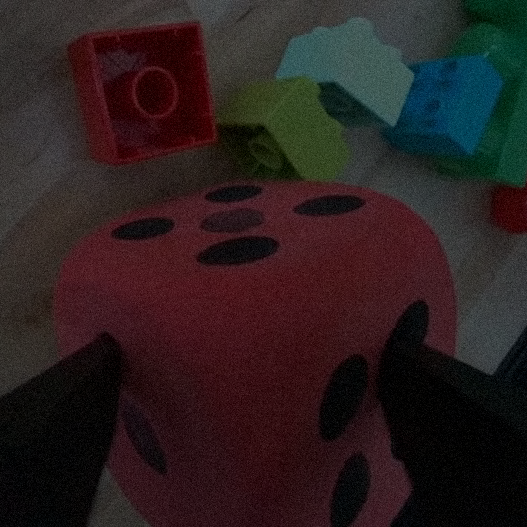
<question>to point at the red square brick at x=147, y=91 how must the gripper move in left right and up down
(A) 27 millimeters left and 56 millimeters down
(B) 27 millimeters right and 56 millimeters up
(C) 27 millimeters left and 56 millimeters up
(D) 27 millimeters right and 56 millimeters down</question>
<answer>C</answer>
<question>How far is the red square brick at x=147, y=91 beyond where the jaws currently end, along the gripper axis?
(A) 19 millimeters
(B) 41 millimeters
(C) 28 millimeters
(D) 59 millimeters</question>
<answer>B</answer>
